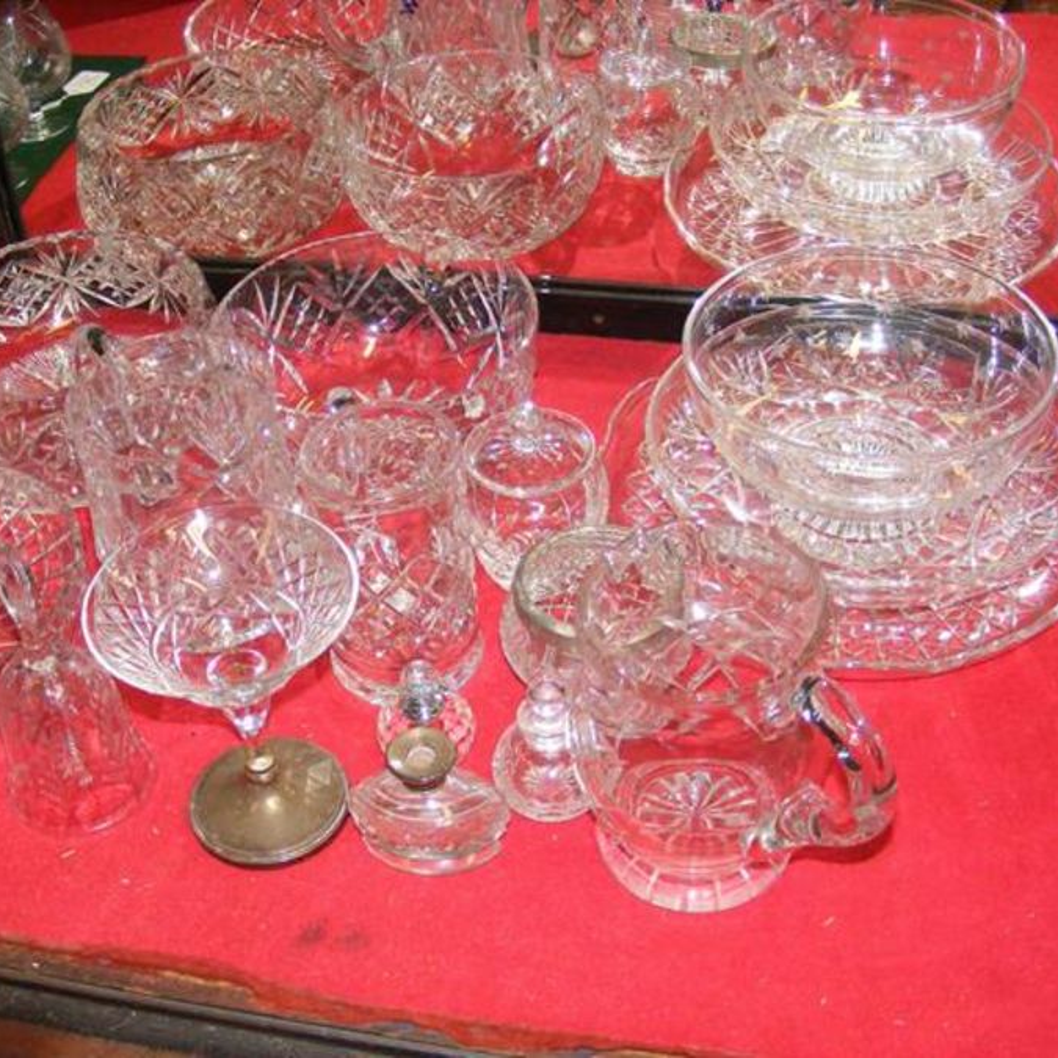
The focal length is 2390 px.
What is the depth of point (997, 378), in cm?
144.0
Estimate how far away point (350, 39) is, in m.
1.752
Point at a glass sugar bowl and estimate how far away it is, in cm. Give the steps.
Position in the image: (529, 483)
Opposite edges: (485, 569), (566, 413)
Apparent span = √((566 - 485)² + (569 - 413)²) = 176 px
Physical span ≈ 10.4 cm
Depth = focal length × physical span / apparent span = 2390 × 10.4 / 176 = 141.2 cm
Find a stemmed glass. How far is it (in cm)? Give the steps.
Position in the image: (232, 657)
Opposite edges: (198, 507), (286, 861)
Apparent span = √((286 - 198)² + (861 - 507)²) = 365 px
Physical span ≈ 20.2 cm
Depth = focal length × physical span / apparent span = 2390 × 20.2 / 365 = 132.3 cm
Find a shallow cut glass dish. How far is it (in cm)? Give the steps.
Position in the image: (869, 381)
Opposite edges: (687, 365), (1050, 397)
Apparent span = √((1050 - 687)² + (397 - 365)²) = 364 px
Physical span ≈ 22.0 cm
Depth = focal length × physical span / apparent span = 2390 × 22.0 / 364 = 144.5 cm
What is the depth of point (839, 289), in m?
1.477
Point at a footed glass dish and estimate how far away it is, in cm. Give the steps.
Position in the image: (386, 329)
Opposite edges: (217, 314), (530, 342)
Apparent span = √((530 - 217)² + (342 - 314)²) = 314 px
Physical span ≈ 20.3 cm
Depth = focal length × physical span / apparent span = 2390 × 20.3 / 314 = 154.5 cm
